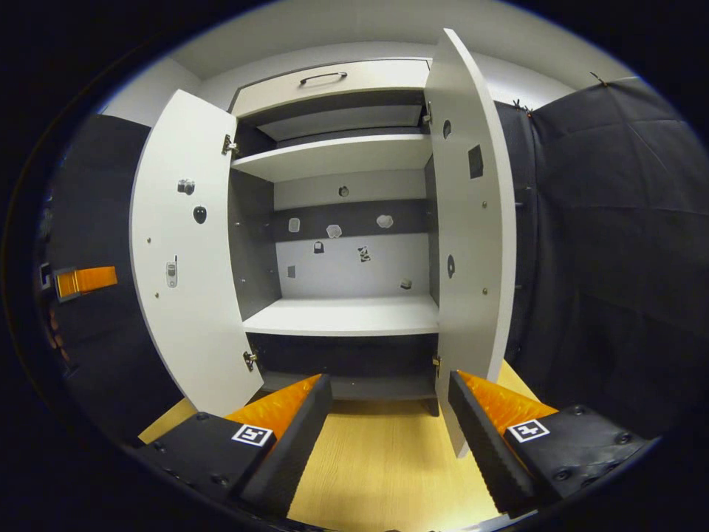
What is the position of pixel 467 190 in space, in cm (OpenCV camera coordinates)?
(12.8, -10.2, 24.1)

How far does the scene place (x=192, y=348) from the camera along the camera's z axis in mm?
332

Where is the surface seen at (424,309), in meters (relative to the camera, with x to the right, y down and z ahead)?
(0.166, 0.119, 0.542)

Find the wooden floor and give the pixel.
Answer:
(385, 458)

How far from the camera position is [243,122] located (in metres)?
0.482

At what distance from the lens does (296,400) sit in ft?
0.369

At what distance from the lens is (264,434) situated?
0.221ft

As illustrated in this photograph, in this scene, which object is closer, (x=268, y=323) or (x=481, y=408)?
(x=481, y=408)

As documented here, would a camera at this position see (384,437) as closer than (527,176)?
Yes

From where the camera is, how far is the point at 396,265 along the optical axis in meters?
0.680

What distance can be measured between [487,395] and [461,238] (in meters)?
0.235

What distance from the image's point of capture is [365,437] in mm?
430

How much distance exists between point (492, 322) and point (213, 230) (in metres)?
0.514

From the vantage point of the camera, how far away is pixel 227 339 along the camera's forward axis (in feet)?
1.443

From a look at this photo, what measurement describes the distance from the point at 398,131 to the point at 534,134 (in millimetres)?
734

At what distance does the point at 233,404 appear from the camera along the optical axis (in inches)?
15.27

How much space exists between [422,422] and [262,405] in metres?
0.557

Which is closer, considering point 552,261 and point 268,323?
point 268,323
